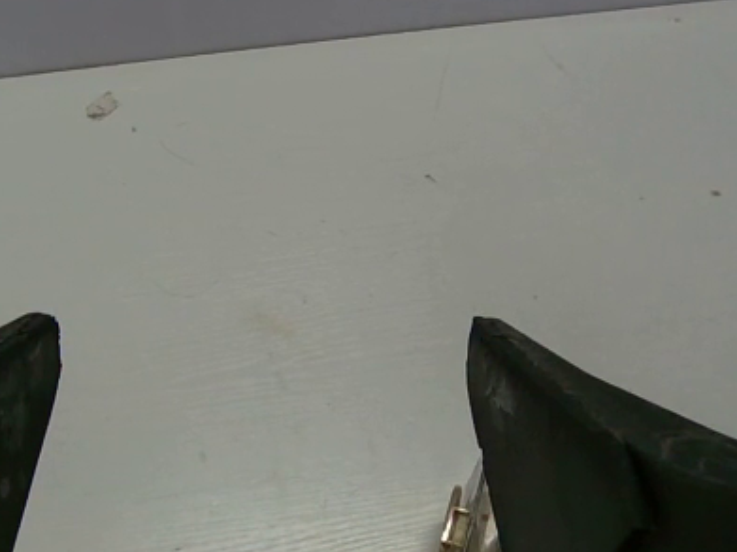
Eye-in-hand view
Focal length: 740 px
Depth to the surface at column 677, row 132, please. [millimetres] Reply in plain English. -> I'd say 597 mm.
How far from the surface at column 558, row 515 is the surface at column 474, row 309 (millimetres)? Reply in plain English. -> My estimate is 391 mm.
Work out how far the surface at column 617, row 296 is from the camera's viewpoint. [millimetres] Reply in plain English. -> Roughly 503 mm.
From the camera, how far is the surface at column 496, row 164 (millimetres)? Reply in plain English. -> Roughly 564 mm.
